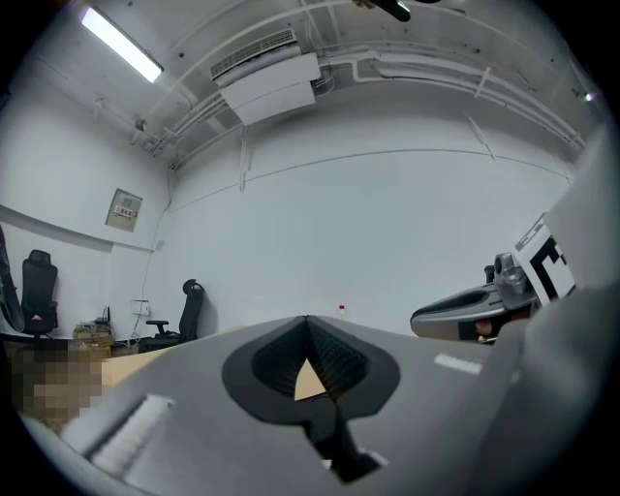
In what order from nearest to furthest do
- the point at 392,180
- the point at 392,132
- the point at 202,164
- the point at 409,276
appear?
1. the point at 409,276
2. the point at 392,180
3. the point at 392,132
4. the point at 202,164

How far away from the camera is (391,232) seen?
0.926 m

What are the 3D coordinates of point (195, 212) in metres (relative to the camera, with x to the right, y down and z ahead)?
(-1.506, -0.448, 1.665)

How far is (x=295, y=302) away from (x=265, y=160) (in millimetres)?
1496

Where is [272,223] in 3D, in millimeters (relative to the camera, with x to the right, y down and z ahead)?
(-296, -194, 1227)

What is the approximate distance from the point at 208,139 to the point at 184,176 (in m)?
0.846

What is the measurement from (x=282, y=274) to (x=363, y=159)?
1187 mm

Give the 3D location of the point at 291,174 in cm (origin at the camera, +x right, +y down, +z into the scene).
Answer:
(-15.2, -67.0, 129.4)

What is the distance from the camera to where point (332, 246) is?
1030 mm

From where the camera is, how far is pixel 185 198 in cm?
186.7

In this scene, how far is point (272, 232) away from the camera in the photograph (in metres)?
1.207

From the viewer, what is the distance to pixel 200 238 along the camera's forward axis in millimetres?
1506

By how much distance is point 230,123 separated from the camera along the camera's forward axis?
1709 mm

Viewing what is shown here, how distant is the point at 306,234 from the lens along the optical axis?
3.644 ft

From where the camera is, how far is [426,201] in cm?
88.8

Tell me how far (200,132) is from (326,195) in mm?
2430

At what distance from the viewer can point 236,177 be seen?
60.14 inches

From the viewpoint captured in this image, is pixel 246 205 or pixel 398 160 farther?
pixel 246 205

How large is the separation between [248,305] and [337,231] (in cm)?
94.3

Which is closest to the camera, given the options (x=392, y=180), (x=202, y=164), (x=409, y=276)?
(x=409, y=276)

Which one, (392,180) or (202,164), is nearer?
(392,180)

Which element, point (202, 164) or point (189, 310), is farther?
point (202, 164)

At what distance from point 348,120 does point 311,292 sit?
177.1cm
